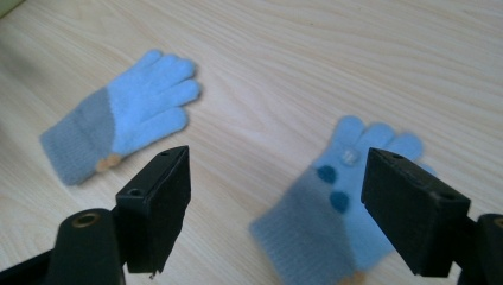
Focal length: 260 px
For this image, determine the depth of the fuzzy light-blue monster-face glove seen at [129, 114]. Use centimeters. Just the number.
21.2

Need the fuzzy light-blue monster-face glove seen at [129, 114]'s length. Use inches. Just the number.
5.3

